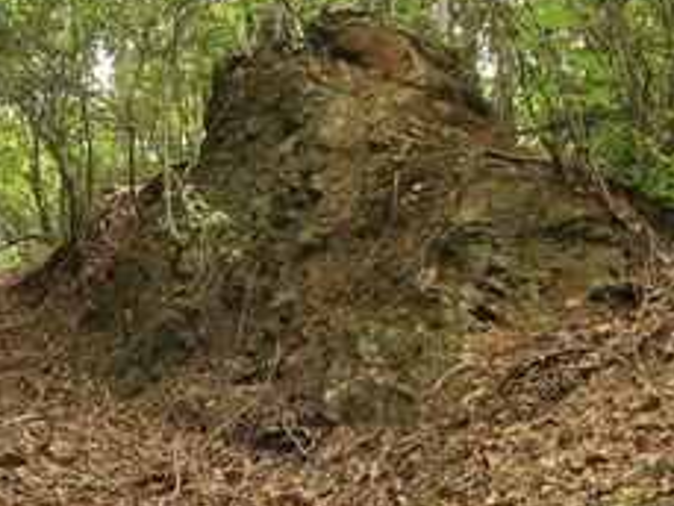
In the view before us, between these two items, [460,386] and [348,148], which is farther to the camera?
[348,148]

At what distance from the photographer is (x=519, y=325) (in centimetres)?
711

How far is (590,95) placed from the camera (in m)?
9.31

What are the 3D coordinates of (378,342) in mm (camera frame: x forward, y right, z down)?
(7272, 301, 669)

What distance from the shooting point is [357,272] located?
803 cm

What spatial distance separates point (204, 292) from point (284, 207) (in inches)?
45.9

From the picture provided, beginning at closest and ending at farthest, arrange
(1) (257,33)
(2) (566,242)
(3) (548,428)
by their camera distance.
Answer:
(3) (548,428)
(2) (566,242)
(1) (257,33)

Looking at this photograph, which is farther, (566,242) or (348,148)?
(348,148)

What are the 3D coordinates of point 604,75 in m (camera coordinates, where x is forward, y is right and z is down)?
(9.29, 2.76, -1.89)

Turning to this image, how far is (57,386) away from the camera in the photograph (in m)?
8.99

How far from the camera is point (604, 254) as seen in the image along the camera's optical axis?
7.45 m

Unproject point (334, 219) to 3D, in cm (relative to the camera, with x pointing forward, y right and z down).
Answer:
(859, -5, -36)

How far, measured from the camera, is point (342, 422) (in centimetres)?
697

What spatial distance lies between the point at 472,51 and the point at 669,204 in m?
4.60

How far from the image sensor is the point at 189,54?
11778 millimetres

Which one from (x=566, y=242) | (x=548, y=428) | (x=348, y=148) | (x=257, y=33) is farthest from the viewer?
(x=257, y=33)

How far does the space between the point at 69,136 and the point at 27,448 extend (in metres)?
6.18

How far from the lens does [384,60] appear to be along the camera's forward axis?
31.1 ft

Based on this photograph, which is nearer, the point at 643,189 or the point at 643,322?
the point at 643,322

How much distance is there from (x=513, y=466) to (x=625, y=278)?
2400 millimetres

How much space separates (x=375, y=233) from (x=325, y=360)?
135 centimetres

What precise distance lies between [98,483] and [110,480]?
3.5 inches

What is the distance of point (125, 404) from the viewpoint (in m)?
8.51
